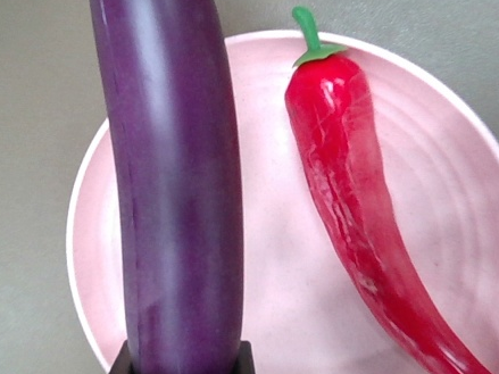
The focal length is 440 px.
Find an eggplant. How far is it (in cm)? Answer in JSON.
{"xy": [158, 35], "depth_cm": 9.6}
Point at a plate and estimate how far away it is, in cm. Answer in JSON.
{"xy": [462, 210], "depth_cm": 17.5}
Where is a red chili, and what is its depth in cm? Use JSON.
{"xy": [327, 94], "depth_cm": 15.9}
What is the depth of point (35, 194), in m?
0.245
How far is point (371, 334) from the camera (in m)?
0.200
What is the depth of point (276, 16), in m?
0.195
